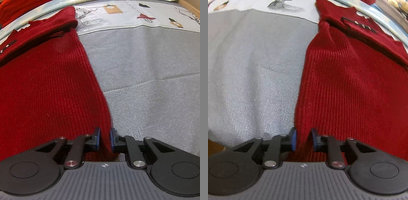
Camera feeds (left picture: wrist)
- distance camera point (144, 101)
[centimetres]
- 19 centimetres.
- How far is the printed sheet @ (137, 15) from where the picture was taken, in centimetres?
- 33 centimetres.
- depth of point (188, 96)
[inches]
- 7 inches.
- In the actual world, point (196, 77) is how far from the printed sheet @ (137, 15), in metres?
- 0.31 metres.
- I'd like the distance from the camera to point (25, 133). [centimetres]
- 16 centimetres.
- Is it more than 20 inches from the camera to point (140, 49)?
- No.
